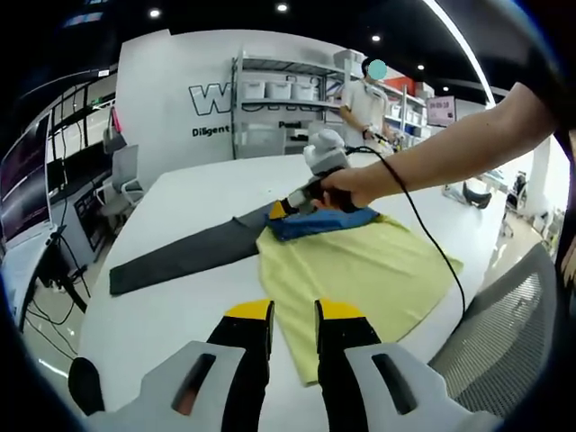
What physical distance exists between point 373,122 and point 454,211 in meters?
1.161

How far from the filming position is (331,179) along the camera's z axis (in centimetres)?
30.1

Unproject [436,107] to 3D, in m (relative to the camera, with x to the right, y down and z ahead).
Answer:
(1.660, -1.247, 1.471)

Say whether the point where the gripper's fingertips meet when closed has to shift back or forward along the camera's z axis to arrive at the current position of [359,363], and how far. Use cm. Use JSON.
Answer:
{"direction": "back", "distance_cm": 7.5}

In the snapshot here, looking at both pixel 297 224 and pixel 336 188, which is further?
pixel 297 224

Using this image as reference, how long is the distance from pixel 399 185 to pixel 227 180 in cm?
64.1

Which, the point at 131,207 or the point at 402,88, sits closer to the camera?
the point at 131,207

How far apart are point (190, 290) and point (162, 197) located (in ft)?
1.621

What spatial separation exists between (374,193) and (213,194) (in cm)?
49.4

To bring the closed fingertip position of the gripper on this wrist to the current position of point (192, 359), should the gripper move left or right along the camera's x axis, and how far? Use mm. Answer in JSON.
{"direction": "left", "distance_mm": 34}

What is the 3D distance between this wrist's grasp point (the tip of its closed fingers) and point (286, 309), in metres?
0.130

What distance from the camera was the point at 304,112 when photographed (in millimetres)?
2757

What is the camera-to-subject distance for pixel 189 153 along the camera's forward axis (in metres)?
2.259

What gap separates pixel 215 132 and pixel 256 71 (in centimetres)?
108.7

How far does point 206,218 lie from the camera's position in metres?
0.448

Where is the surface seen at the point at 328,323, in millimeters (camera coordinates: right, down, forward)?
(17, 53, 82)

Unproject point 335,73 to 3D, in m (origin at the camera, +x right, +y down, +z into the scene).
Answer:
(0.649, -2.165, 2.273)

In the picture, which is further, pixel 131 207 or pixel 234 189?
pixel 131 207

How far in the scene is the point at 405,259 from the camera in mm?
311

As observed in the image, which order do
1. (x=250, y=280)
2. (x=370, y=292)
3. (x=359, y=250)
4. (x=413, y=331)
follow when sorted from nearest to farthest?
(x=413, y=331) < (x=370, y=292) < (x=250, y=280) < (x=359, y=250)

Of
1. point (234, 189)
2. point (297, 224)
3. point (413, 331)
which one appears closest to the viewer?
point (413, 331)

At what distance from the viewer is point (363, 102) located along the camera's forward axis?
1315mm

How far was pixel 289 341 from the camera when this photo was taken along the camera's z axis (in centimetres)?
18.8

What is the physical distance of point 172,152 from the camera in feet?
6.935

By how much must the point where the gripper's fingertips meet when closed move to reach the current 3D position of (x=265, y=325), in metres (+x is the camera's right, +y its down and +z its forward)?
(-0.011, 0.002, -0.044)

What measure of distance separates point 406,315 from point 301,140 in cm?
248.8

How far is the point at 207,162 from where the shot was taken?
8.021 ft
